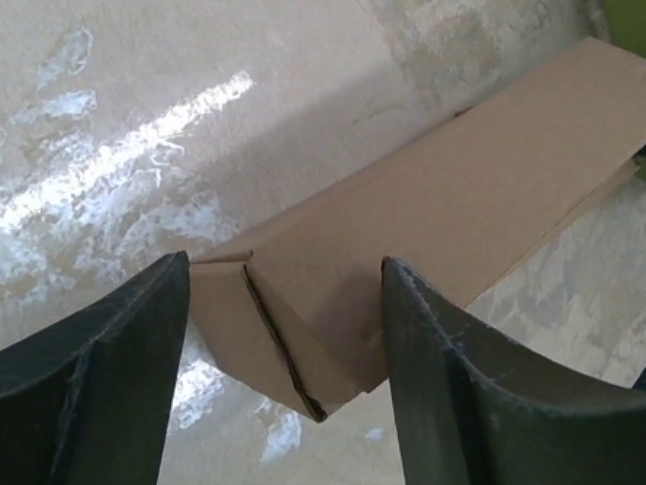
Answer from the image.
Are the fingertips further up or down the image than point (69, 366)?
Up
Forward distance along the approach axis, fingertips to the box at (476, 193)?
Roughly 3.1 centimeters
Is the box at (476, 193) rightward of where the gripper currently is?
Yep
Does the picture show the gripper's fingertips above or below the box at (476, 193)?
Below
